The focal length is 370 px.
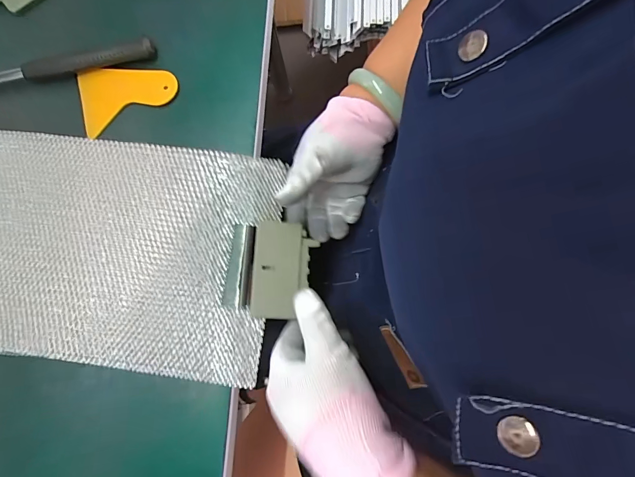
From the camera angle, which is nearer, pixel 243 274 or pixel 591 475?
pixel 591 475

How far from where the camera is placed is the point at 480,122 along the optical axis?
17.2 cm

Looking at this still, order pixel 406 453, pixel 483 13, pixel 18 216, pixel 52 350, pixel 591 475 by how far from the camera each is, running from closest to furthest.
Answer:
1. pixel 591 475
2. pixel 483 13
3. pixel 406 453
4. pixel 52 350
5. pixel 18 216

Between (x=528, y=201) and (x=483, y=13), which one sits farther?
(x=483, y=13)

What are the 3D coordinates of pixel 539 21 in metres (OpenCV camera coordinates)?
(0.095, -0.093, 0.159)

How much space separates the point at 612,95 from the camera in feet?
0.437

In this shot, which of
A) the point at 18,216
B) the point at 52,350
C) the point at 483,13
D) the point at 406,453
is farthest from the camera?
the point at 18,216

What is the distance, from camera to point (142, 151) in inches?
13.76

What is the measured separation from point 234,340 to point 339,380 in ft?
0.400

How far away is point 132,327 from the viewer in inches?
12.66

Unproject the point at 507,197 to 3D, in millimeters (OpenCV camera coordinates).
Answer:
(79, -17, 154)

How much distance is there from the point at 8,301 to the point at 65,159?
0.451 feet

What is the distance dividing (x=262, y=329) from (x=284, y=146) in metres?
0.241

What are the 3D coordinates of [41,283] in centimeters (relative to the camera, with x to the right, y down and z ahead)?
(-24.8, 4.0, 33.4)

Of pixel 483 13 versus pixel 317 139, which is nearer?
pixel 483 13

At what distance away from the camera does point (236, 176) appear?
1.144 ft

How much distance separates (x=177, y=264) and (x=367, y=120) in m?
0.212

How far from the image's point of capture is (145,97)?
0.373 metres

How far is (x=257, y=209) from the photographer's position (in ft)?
1.135

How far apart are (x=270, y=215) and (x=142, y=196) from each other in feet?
0.396

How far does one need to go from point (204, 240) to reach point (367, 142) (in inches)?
6.82

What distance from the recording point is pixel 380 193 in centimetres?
33.6

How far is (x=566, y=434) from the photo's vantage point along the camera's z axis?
0.443 feet
